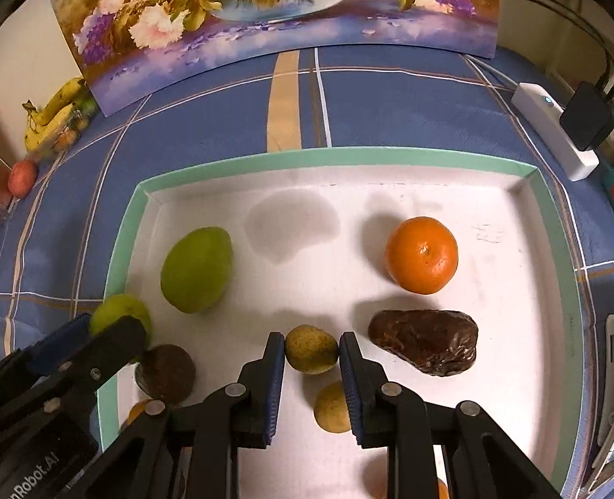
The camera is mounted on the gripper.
(1) What's the camera's distance to the spot at (x=320, y=302)? Measure in cm.
Solution: 14.3 cm
(2) Relative to the camera, is the spot at (x=207, y=123) farther off than the spot at (x=385, y=166)? Answer yes or no.
Solution: yes
(3) From the camera's viewpoint, is the spot at (x=305, y=327) closer in than the spot at (x=237, y=184)? Answer yes or no.
Solution: yes
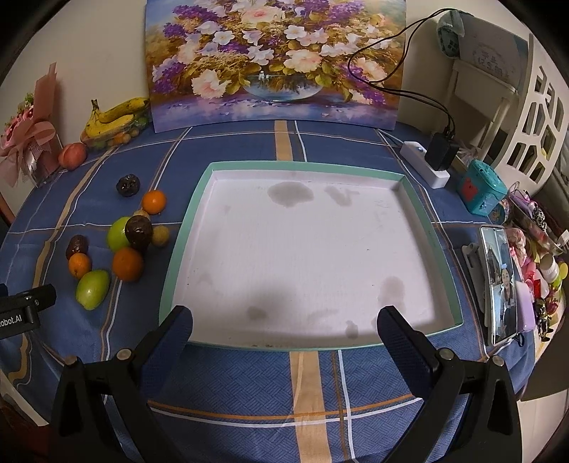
(4) What's the camera's distance to the spot at (x=362, y=303)? Measure in cm.
Solution: 20.1 cm
(5) Relative to the camera, is the spot at (x=149, y=134) farther off than the spot at (x=386, y=398)? Answer yes or no.
Solution: yes
(6) From the camera's viewpoint, is the spot at (x=426, y=285) closer in than the spot at (x=276, y=418)? Answer yes or no.
Solution: no
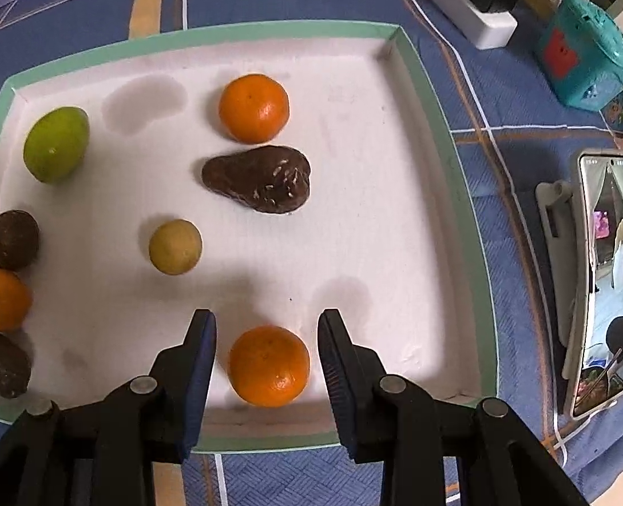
(7) What's the camera's distance to the spot at (x=42, y=25)? Measure in cm.
Solution: 20.8 cm
(8) From the camera's viewpoint, is the spot at (x=183, y=423) closer in than the spot at (x=429, y=123)? Answer yes or no.
Solution: yes
